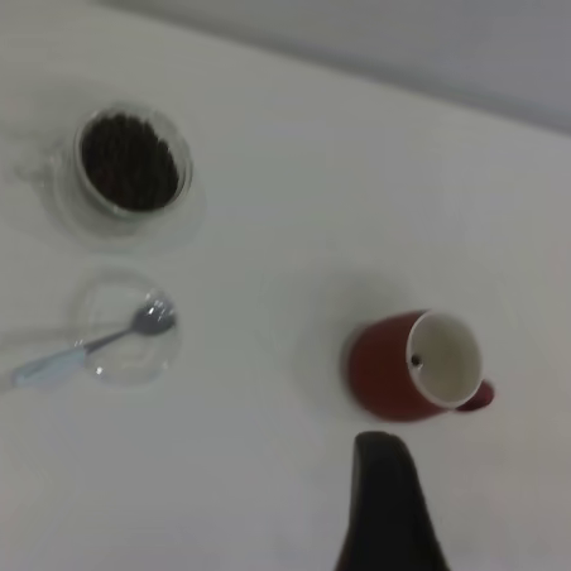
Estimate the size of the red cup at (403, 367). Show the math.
Actual size ≈ 11.2 cm
Endpoints: (346, 376), (480, 355)
Size in the image = √((480 − 346)² + (376 − 355)²) = 136 px
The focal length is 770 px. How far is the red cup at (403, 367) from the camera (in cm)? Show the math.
Depth = focal length × actual size ÷ size in the image = 770 × 11.2 ÷ 136 = 63.4 cm
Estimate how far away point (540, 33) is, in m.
0.748
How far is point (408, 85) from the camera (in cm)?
80.8
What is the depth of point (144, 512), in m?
0.575
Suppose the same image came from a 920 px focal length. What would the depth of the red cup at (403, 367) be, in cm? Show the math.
Depth = focal length × actual size ÷ size in the image = 920 × 11.2 ÷ 136 = 75.8 cm
